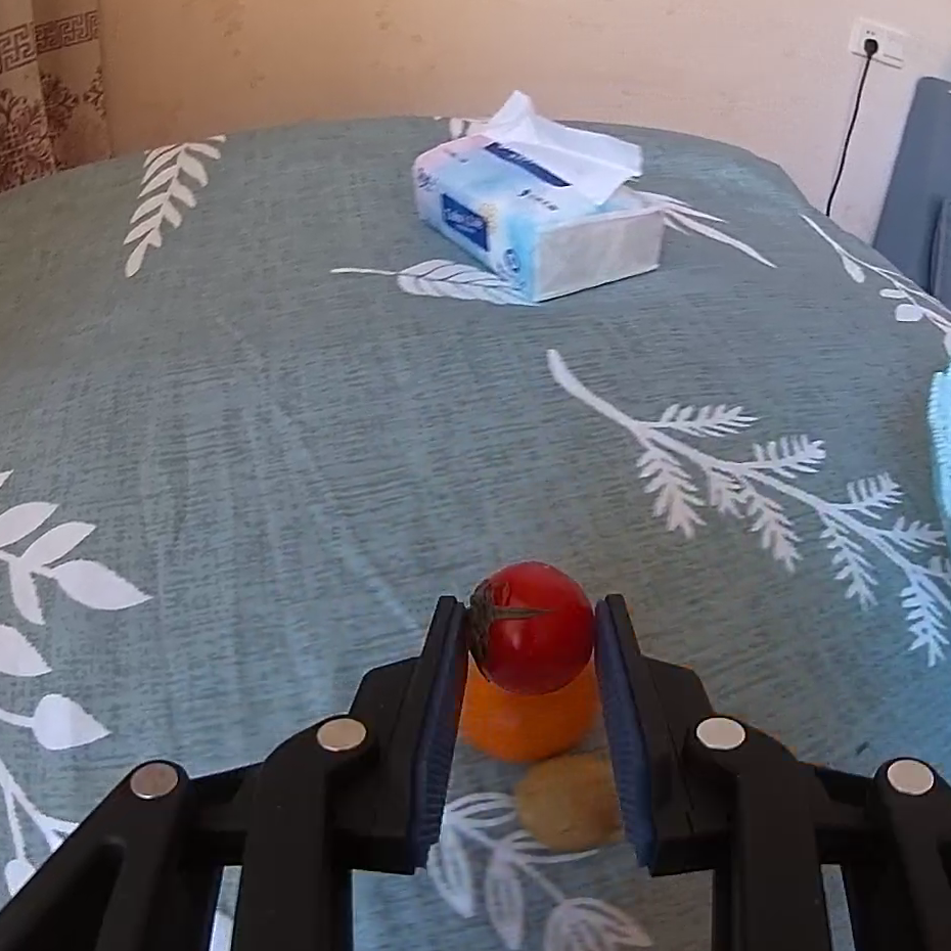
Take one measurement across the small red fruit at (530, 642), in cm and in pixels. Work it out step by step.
Real span ≈ 2.6 cm
Opposite edges: (530, 562), (530, 693)
Span in pixels = 693 - 562 = 131 px
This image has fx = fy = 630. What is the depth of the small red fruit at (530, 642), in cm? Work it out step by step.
Depth = focal length · real span / span in pixels = 630 · 2.6 / 131 = 12.5 cm
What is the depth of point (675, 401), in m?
0.27
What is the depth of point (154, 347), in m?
0.26
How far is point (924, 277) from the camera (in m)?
1.28
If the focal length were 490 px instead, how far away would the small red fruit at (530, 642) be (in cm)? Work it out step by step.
Depth = focal length · real span / span in pixels = 490 · 2.6 / 131 = 9.7 cm
